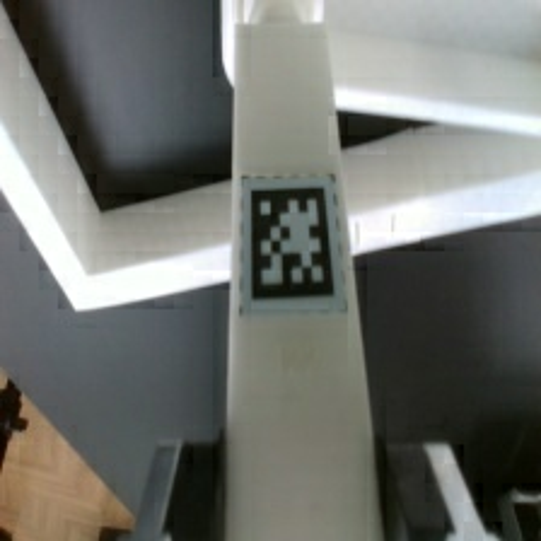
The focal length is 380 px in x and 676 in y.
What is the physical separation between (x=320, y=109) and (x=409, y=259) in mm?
199

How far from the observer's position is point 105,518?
2743 millimetres

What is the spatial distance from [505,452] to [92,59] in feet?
1.527

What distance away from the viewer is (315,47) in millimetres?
110

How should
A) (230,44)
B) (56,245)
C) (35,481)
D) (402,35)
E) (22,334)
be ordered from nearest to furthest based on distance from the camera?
1. (230,44)
2. (402,35)
3. (56,245)
4. (22,334)
5. (35,481)

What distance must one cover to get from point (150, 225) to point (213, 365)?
13.0 cm

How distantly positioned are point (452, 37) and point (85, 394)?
0.360 metres

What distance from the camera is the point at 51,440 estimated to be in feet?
7.188

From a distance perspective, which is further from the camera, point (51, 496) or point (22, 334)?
point (51, 496)

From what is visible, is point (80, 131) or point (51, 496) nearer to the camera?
point (80, 131)

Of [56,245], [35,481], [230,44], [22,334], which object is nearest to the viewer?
[230,44]

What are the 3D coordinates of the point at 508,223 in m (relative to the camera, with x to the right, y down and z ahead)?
(0.160, -0.016, 0.262)

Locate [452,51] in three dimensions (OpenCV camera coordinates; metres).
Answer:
(0.091, -0.062, 0.196)

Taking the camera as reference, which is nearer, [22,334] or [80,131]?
[80,131]

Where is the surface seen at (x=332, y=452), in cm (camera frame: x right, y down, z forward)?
(1.1, 2.1, 7.6)

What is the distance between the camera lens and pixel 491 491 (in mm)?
490

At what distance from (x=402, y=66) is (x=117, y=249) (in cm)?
17.8

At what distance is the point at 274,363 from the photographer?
0.080 m

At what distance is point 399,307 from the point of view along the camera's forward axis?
0.308 meters

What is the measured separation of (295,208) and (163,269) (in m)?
0.160

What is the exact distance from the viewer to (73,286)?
243 mm

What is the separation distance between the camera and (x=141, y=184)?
0.812ft

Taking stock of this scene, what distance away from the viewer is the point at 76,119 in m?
0.223
